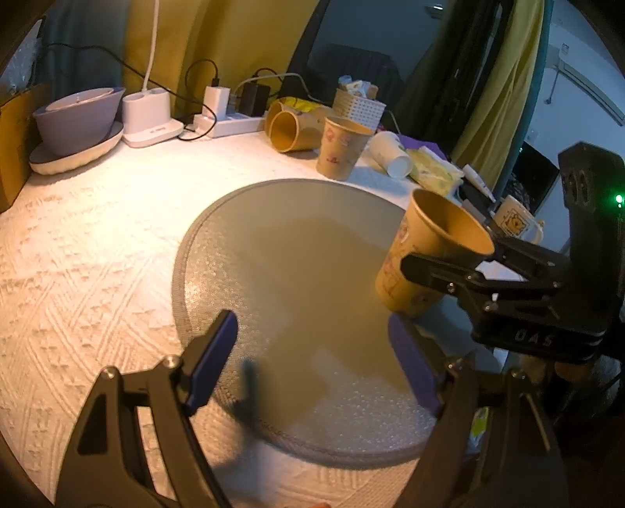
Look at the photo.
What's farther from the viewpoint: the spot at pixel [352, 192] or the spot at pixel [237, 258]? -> the spot at pixel [352, 192]
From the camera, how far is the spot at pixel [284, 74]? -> 359 millimetres
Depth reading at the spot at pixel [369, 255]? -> 224 millimetres
